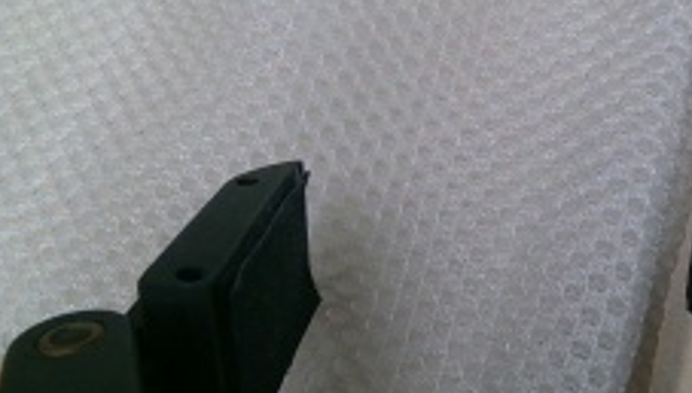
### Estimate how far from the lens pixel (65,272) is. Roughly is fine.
5 in

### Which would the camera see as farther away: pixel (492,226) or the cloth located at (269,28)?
the cloth located at (269,28)

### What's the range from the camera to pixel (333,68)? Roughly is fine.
5 in

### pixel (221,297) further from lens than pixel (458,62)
no

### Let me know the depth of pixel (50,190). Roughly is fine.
5 in

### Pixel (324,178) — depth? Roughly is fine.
5 in

